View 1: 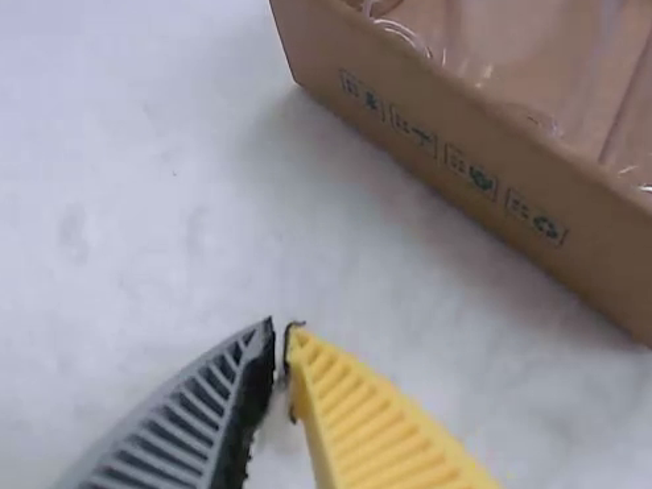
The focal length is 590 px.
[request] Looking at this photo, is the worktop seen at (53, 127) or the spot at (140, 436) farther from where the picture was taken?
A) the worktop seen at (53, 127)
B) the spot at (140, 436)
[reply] A
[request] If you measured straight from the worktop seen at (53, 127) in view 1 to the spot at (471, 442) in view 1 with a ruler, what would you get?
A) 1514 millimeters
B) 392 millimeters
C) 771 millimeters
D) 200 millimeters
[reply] D
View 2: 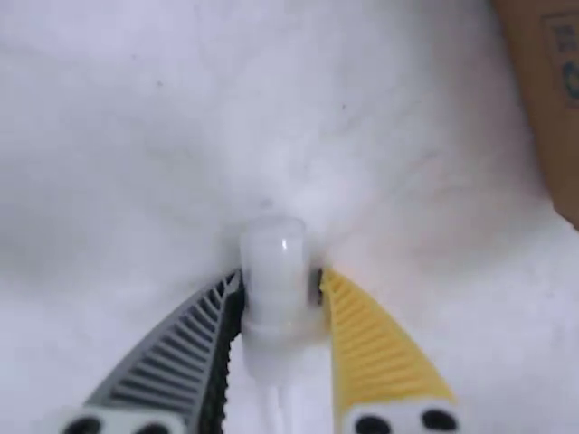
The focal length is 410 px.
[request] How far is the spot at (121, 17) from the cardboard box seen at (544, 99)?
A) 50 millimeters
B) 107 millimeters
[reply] B
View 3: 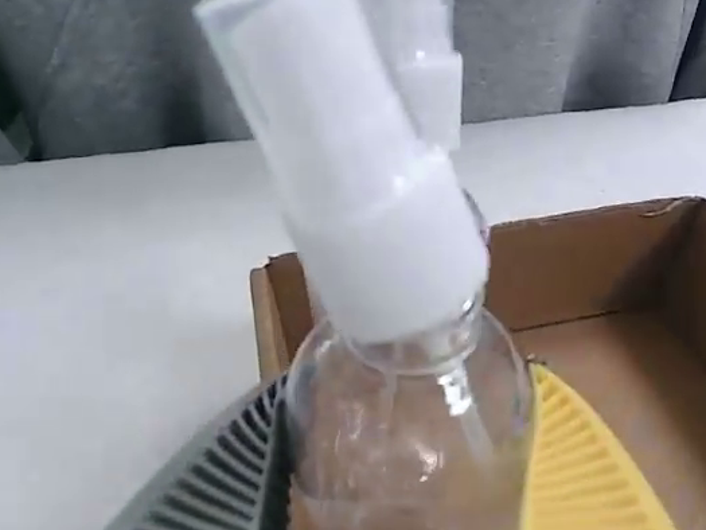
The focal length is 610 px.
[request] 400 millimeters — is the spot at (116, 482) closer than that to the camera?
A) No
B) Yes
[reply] B
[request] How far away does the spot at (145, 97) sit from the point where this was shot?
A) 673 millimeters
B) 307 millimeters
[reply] B
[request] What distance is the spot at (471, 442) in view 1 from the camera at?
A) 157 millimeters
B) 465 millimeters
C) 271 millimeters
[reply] A
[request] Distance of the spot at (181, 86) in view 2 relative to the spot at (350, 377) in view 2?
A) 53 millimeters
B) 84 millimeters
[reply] B
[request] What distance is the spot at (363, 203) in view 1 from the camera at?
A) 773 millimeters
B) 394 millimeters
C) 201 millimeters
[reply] C
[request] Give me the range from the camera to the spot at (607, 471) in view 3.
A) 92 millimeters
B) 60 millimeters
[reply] A
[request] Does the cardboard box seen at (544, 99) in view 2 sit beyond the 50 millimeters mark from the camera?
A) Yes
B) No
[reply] A
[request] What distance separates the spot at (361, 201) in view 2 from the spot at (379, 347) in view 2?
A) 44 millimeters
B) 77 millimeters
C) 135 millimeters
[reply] A
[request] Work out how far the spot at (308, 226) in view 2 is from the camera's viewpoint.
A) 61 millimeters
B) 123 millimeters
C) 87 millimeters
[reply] B
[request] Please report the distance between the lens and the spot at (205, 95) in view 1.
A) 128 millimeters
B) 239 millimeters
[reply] B
